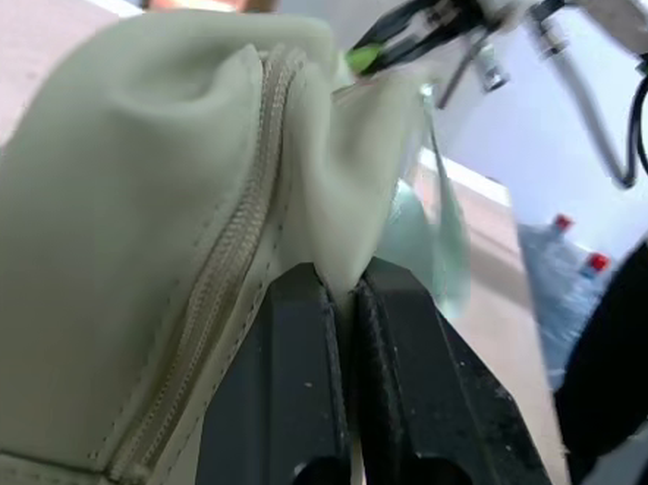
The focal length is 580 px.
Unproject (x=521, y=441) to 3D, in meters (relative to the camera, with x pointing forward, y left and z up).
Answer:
(0.063, -0.021, -0.021)

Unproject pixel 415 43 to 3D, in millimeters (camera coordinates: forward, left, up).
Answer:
(369, -58, 127)

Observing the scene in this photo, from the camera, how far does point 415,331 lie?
0.07 m

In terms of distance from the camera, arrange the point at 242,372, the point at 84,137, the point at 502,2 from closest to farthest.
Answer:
1. the point at 242,372
2. the point at 84,137
3. the point at 502,2

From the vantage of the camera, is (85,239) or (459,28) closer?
(85,239)

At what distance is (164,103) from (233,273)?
0.03 meters

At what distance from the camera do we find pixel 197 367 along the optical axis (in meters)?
0.10

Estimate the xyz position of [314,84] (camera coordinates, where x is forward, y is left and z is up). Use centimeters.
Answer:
(11.0, 0.2, 3.0)

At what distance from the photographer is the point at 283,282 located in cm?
9.0

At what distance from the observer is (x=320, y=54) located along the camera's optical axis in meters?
0.12

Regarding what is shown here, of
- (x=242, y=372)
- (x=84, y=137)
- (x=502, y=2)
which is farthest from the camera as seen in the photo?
(x=502, y=2)

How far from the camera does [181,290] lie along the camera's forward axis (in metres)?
0.10

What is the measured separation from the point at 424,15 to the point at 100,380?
32.8cm

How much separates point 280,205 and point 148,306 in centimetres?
2.9

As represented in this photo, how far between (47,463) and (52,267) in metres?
0.04

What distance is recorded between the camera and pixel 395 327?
0.231 ft

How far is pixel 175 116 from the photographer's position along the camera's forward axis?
0.10 m

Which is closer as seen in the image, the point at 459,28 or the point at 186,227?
the point at 186,227

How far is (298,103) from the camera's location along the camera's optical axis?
10.6 centimetres

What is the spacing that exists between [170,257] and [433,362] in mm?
53

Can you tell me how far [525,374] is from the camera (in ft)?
1.26

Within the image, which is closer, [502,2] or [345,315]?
[345,315]

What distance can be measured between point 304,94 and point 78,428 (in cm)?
7.3
